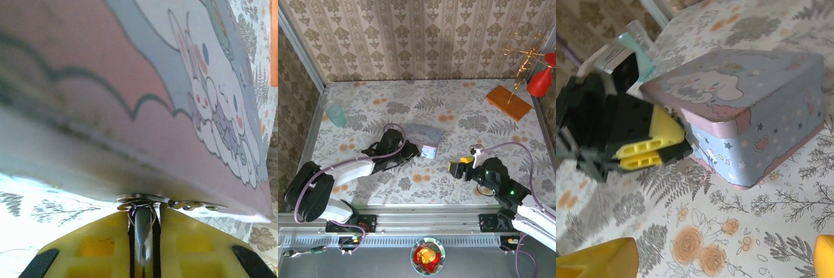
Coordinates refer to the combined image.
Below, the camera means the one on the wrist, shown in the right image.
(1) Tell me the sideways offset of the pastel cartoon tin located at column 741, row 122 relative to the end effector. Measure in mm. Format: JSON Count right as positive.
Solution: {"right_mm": 13}
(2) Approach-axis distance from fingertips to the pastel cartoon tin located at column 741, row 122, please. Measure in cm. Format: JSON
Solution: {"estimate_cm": 11.1}
